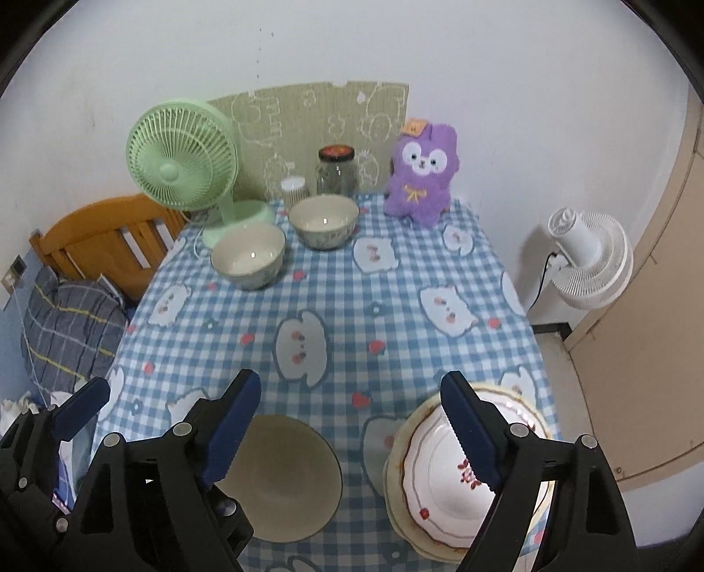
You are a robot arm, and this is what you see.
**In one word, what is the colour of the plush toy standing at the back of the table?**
Purple

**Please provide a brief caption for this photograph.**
Robot gripper above a table with dishes

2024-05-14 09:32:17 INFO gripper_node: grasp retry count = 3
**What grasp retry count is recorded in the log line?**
3

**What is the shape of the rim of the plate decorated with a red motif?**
Round with a scalloped edge

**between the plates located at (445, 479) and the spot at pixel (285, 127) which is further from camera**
Probably the spot at pixel (285, 127).

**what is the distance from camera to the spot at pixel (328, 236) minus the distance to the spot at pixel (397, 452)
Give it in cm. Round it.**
Close to 19 centimeters.

